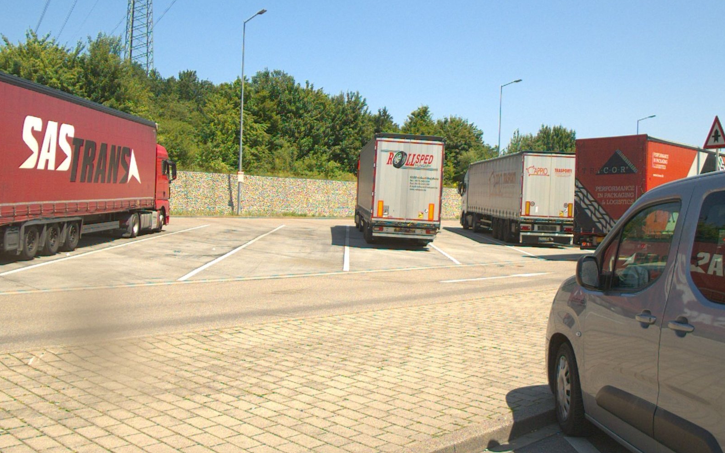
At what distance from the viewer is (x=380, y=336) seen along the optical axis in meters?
8.14

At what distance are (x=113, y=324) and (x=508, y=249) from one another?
2233 cm

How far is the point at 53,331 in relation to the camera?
8.63m

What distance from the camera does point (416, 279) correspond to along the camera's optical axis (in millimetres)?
16598

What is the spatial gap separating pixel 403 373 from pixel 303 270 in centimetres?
1227

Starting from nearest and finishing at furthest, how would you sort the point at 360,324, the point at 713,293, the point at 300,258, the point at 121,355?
the point at 713,293, the point at 121,355, the point at 360,324, the point at 300,258

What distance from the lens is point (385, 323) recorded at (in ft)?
29.8

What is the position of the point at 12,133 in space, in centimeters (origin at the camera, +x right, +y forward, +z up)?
(-769, 1610, 194)

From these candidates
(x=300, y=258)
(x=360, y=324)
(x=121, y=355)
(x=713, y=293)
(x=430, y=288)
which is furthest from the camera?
(x=300, y=258)

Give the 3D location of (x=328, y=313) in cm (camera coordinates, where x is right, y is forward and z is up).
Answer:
(-49, 1064, -120)

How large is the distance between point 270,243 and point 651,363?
23.4 meters

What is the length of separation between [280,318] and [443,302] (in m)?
2.56

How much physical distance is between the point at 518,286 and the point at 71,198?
12.1 metres

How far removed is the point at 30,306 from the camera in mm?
11013

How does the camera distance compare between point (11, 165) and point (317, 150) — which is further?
point (317, 150)

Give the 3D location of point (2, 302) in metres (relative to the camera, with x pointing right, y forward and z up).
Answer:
(-5.63, 11.53, -1.13)

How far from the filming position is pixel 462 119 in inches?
2944

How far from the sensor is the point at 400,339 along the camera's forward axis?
821 cm

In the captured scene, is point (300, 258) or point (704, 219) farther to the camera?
point (300, 258)

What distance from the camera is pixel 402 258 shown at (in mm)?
23199

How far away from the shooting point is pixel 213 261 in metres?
19.6

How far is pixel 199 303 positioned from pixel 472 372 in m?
6.19

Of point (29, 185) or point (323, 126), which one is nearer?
point (29, 185)
